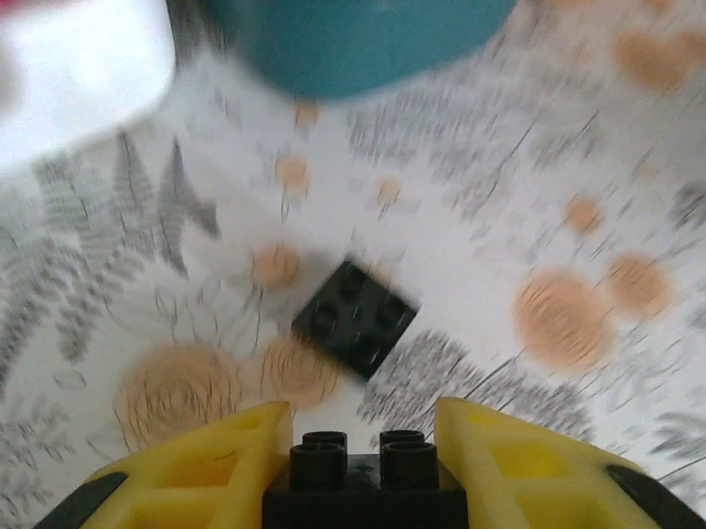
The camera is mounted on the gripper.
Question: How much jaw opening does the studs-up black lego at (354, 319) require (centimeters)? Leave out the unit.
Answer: 3.0

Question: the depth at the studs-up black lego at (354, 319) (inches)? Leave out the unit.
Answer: 5.5

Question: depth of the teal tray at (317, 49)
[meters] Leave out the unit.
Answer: 0.156

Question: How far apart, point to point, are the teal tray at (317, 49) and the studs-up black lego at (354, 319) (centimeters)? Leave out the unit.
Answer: 9.8

